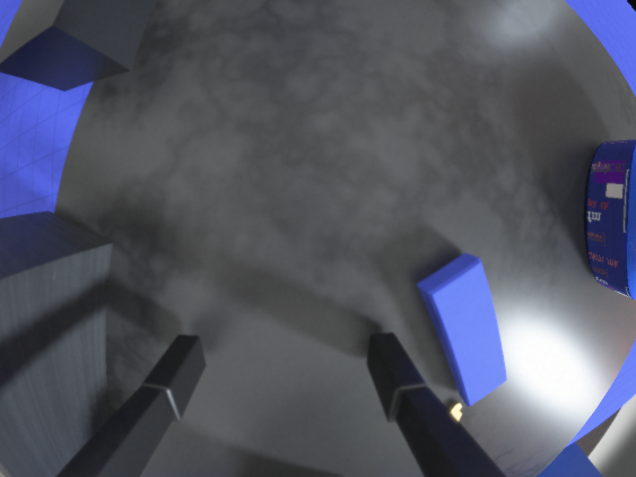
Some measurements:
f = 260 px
which direction should the robot hand go, and how much, to face the block @ column 467, row 326 straight on
(A) left 6.5 cm and up 1.4 cm
(B) right 6.5 cm and up 1.4 cm
B
Tell me which is closer to the gripper: the spot at column 132, row 49 or the box @ column 40, row 338.
(A) the box @ column 40, row 338
(B) the spot at column 132, row 49
A
Give the fingertip-relative position of the spot at column 294, row 28, gripper frame.
(A) right 0.4 cm, down 11.8 cm and forward 0.7 cm
(B) right 0.4 cm, up 11.8 cm and forward 0.7 cm
B
Compared with the jaws, is the spot at column 123, row 170 on the left or the right?
(A) right
(B) left
B
remaining end effector advance to the spot at column 123, row 170, in centimetres?
0.9 cm.
